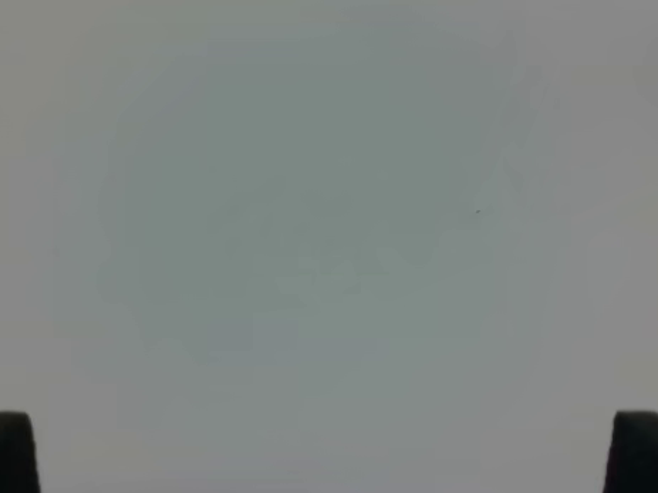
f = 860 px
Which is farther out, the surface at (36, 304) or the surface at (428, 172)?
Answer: The surface at (428, 172)
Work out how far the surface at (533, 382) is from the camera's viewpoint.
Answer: 0.356 m
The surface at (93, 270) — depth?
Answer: 0.374 m
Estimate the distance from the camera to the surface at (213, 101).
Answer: 0.436 m
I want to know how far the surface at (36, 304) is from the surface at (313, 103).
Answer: 0.170 m
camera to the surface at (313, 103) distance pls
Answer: 0.439 m
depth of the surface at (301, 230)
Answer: 0.392 m
